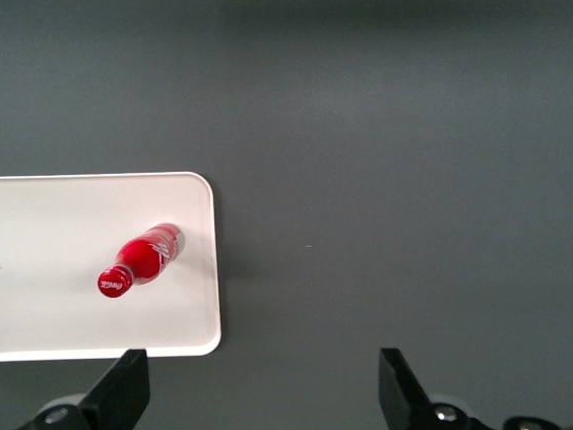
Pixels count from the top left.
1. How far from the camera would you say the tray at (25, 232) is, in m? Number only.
0.540
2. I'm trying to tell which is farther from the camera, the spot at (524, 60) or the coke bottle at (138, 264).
spot at (524, 60)
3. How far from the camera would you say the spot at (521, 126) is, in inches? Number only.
21.6
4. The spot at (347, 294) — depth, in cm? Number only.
57.3
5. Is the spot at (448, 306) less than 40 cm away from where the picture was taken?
No.
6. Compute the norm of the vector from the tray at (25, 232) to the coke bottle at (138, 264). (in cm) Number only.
24.4
